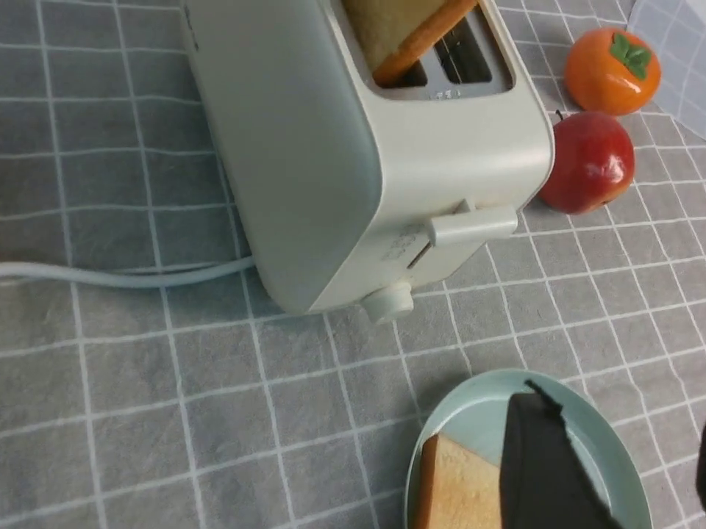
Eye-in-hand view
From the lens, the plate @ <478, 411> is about 451 millimetres away.
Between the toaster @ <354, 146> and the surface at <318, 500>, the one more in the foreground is the toaster @ <354, 146>.
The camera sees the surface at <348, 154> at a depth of 270 millimetres.
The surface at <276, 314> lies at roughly 421 millimetres from the camera.
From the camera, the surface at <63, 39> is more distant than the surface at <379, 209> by 146 millimetres.
